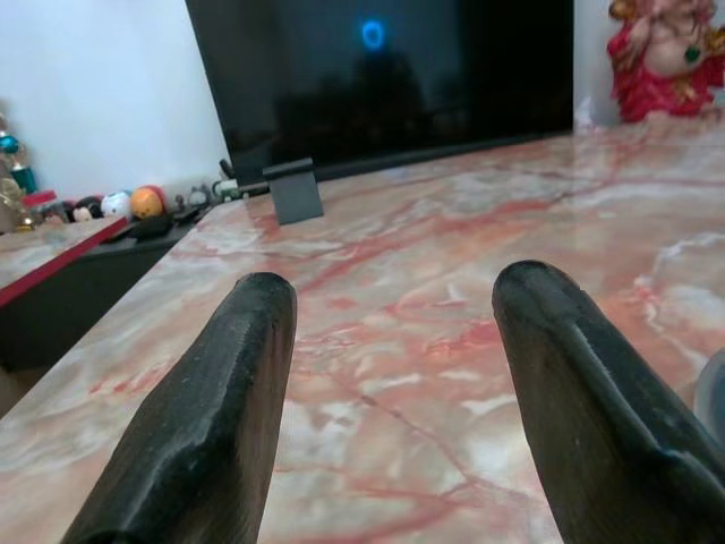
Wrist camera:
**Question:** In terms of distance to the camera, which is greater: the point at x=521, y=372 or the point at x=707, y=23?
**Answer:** The point at x=707, y=23.

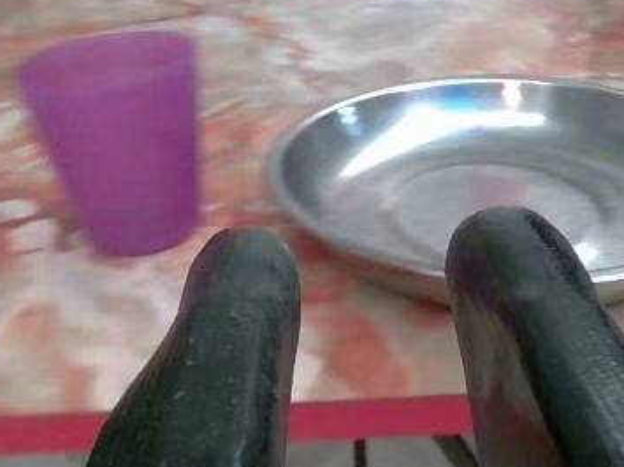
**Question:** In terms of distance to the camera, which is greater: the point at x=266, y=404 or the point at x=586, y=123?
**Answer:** The point at x=586, y=123.

